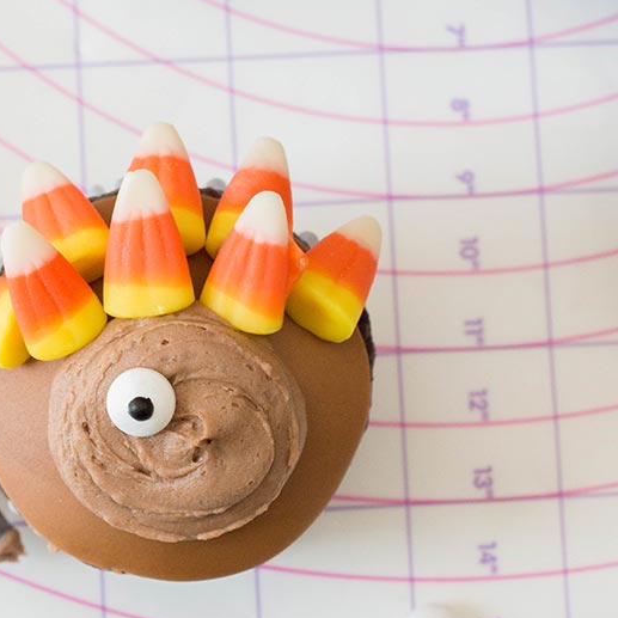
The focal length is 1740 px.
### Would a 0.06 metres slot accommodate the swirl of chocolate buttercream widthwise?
Yes.

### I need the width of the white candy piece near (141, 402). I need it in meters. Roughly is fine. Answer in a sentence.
To grasp the white candy piece near (141, 402), the gripper must open about 0.01 metres.

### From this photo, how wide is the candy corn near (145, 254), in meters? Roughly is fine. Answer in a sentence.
A gripper closing on the candy corn near (145, 254) needs an opening of about 0.01 metres.

